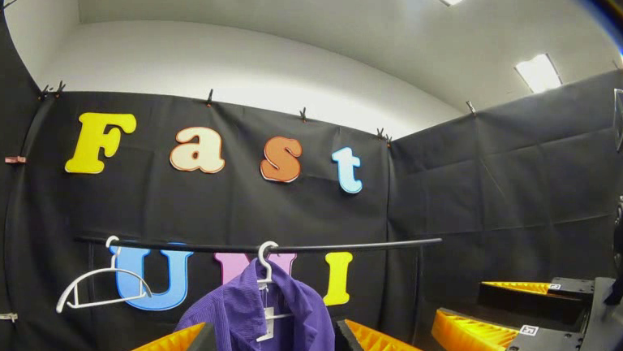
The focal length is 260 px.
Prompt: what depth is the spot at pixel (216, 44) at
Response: 189 cm

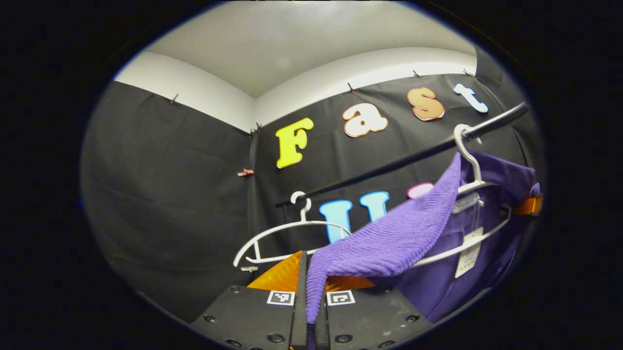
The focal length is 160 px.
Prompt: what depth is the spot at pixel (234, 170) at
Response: 99 cm

